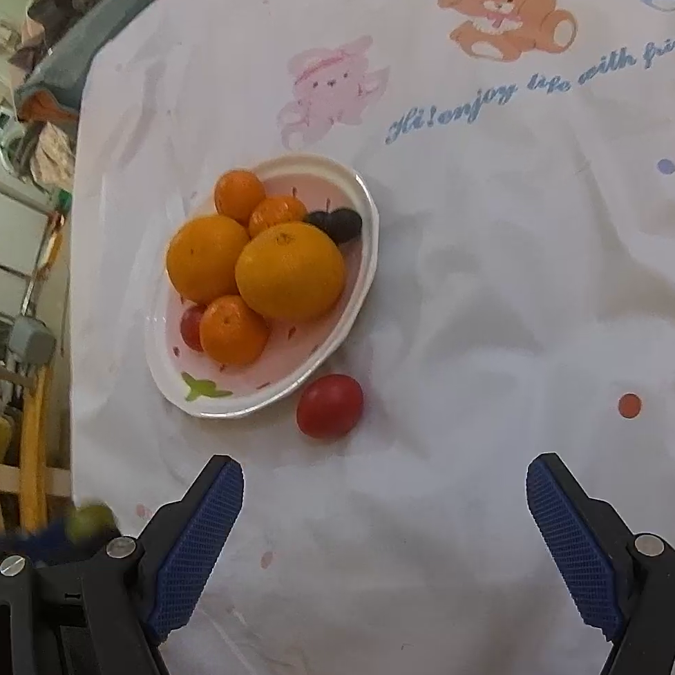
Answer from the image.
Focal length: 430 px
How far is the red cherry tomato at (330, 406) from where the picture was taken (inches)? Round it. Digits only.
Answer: 8
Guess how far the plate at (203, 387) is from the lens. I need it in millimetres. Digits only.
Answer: 263
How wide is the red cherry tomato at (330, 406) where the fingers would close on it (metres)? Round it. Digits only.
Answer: 0.04
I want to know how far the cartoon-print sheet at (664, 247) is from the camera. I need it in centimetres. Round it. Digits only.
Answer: 17
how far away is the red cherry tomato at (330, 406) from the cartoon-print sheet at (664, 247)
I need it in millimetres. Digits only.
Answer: 186
